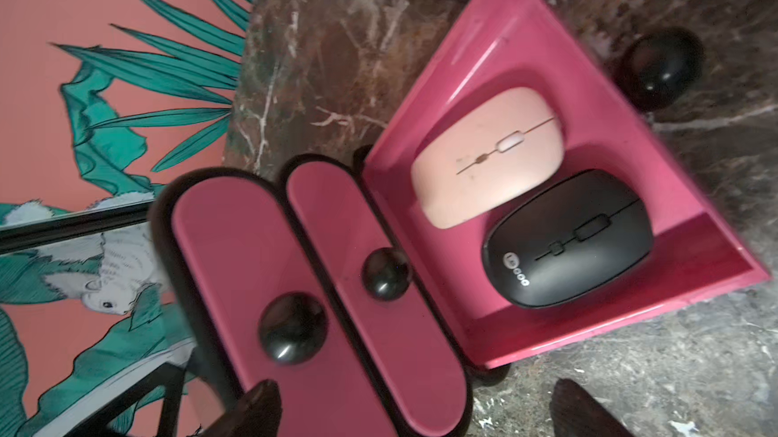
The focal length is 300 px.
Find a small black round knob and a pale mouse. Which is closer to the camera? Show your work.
Small black round knob: at (293, 323), depth ≈ 13.1 cm
Pale mouse: at (495, 154), depth ≈ 18.1 cm
Depths: 13.1 < 18.1
Closer to the camera: small black round knob
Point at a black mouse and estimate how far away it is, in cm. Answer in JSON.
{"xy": [576, 236], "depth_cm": 16.3}
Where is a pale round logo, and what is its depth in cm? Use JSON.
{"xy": [510, 258], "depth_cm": 18.3}
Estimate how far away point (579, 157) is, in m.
0.178
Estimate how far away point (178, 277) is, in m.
0.137
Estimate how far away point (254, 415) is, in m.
0.080
